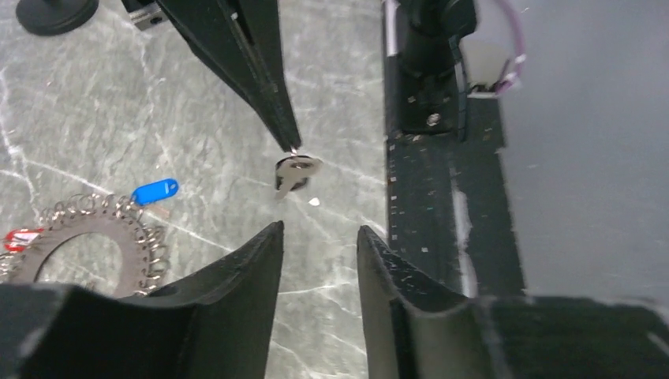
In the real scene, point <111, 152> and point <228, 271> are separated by 14.9 inches, point to point.
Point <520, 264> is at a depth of 12.1 inches.
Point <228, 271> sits 3.6 inches from the camera.
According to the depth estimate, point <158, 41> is 18.2 inches from the camera.
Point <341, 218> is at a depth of 13.4 inches.
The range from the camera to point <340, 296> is 12.1 inches.
